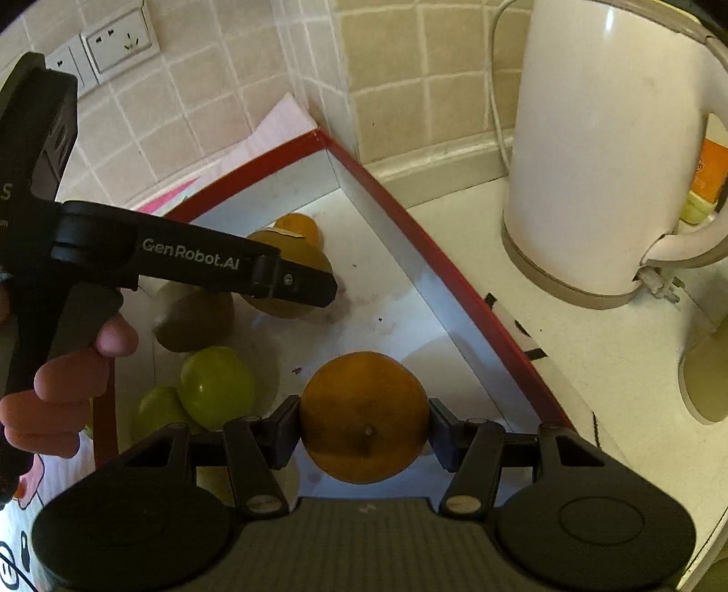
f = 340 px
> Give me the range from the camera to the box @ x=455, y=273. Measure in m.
0.148 m
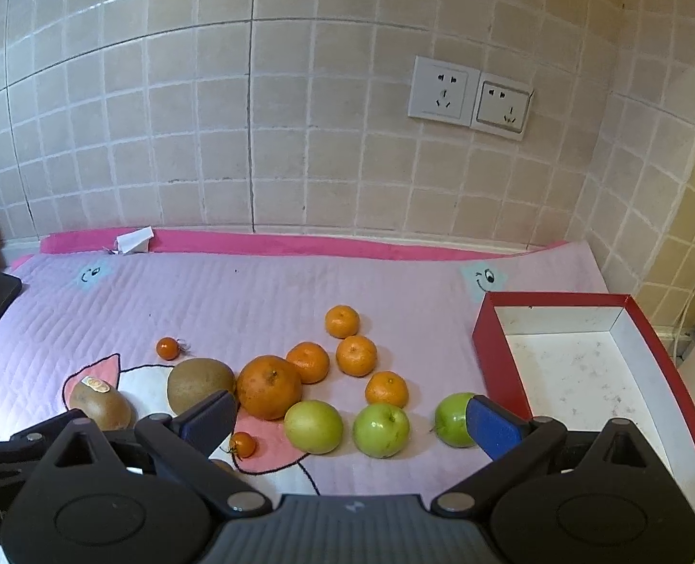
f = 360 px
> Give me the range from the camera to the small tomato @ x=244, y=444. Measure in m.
0.257 m
